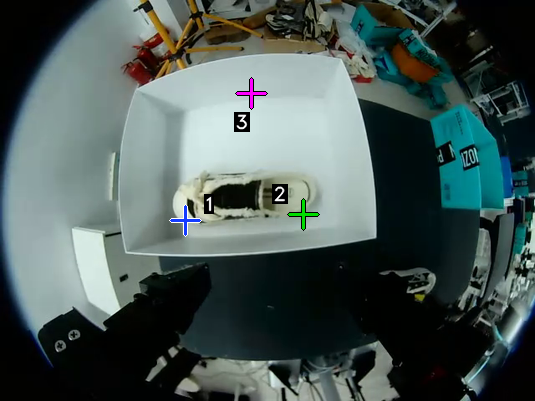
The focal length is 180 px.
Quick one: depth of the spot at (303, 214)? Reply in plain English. From the lens, the spot at (303, 214) is about 34 centimetres away.
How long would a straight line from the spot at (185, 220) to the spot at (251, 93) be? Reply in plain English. Between the spot at (185, 220) and the spot at (251, 93), the distance is 29 centimetres.
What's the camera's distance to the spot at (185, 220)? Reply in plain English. The z-distance from the camera to the spot at (185, 220) is 30 centimetres.
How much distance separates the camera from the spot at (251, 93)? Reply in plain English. The z-distance from the camera to the spot at (251, 93) is 31 centimetres.
